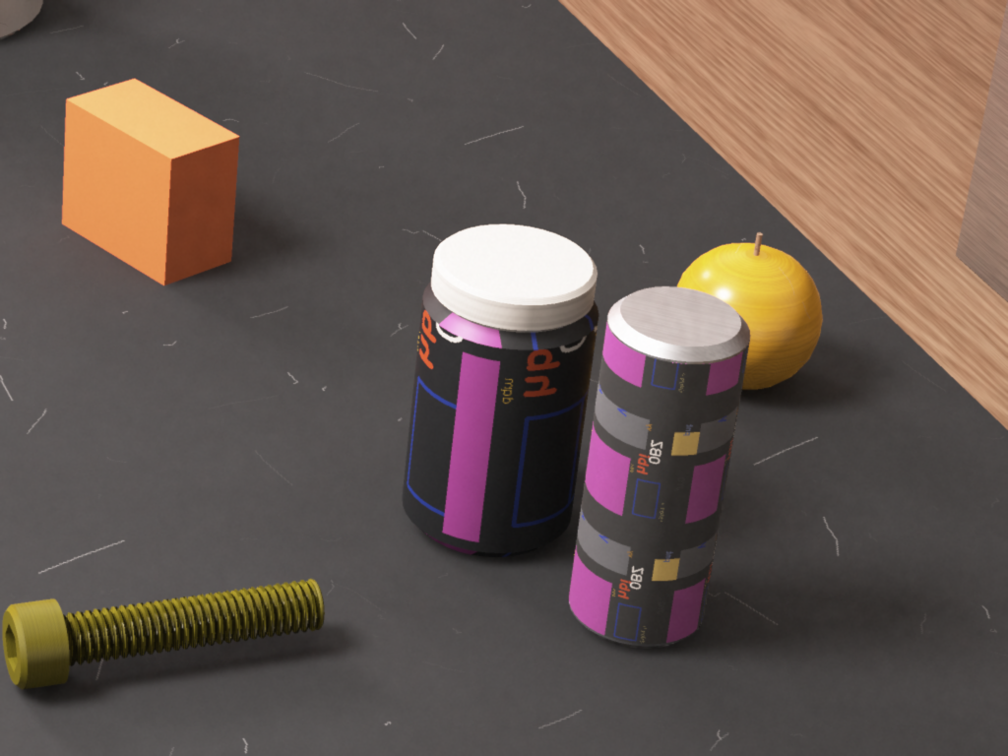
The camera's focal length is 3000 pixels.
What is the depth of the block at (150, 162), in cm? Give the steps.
Real size ≈ 8.7 cm
Endpoints: (146, 275), (153, 90)
Apparent size = √((153 − 146)² + (275 − 90)²) = 185 px
Distance = focal length × real size / apparent size = 3000 × 8.7 / 185 = 141.1 cm
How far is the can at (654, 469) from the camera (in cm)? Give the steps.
Real size ≈ 14.0 cm
Endpoints: (625, 646), (685, 289)
Apparent size = √((685 − 625)² + (646 − 289)²) = 362 px
Distance = focal length × real size / apparent size = 3000 × 14.0 / 362 = 116.0 cm
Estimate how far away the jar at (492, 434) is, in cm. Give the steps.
Real size ≈ 13.1 cm
Endpoints: (476, 554), (521, 227)
Apparent size = √((521 − 476)² + (554 − 227)²) = 330 px
Distance = focal length × real size / apparent size = 3000 × 13.1 / 330 = 119.1 cm
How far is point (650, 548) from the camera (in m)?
1.123
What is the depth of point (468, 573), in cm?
118.4
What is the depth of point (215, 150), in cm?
134.6
